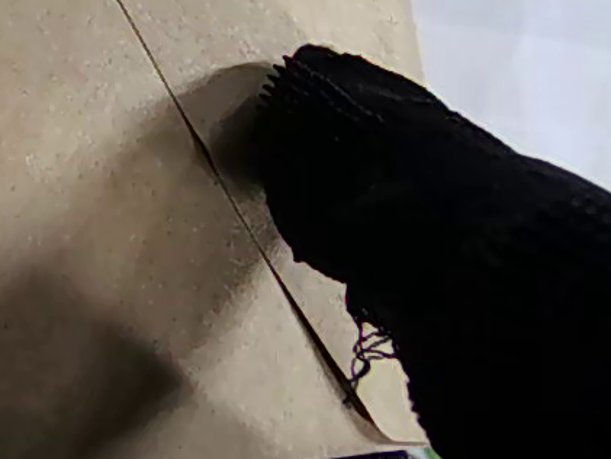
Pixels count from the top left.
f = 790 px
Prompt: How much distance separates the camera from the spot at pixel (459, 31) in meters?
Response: 0.562 m

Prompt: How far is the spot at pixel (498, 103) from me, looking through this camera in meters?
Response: 0.582 m

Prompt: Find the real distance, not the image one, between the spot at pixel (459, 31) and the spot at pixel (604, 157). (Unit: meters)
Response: 0.141 m

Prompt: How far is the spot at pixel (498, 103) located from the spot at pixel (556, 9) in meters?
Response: 0.074 m

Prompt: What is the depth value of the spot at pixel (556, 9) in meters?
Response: 0.571 m

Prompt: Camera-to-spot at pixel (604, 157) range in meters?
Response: 0.609 m

